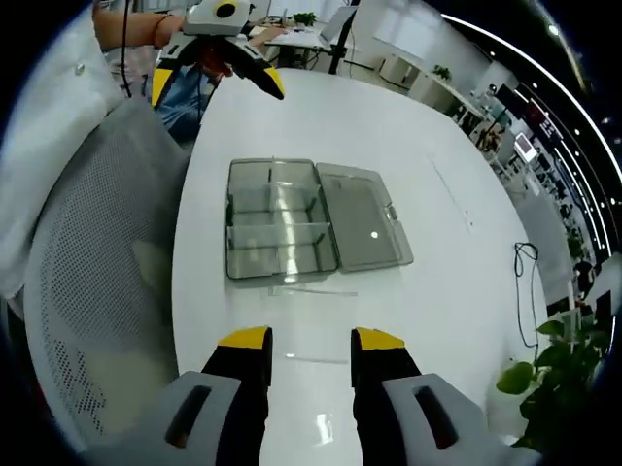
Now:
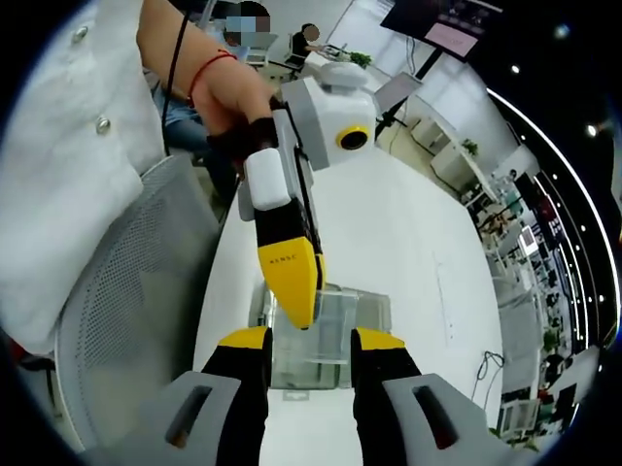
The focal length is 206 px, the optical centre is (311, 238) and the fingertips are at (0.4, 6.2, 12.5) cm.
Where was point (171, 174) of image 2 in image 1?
[131, 111]
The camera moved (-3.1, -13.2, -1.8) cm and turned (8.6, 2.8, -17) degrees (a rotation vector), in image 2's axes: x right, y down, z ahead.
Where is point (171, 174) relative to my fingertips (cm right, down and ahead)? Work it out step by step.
Match in image 1: (131, 111)
Lens distortion: too large to triangulate
Depth by eye: about 18.5 cm
Right of the camera: about -15.7 cm
Down from the camera: about -7.2 cm
Offset = (right, down, depth) - fingertips = (-15.7, -7.2, 18.5) - (0.4, 6.2, 12.5) = (-16.1, -13.4, 6.0) cm
Between the fingers? no
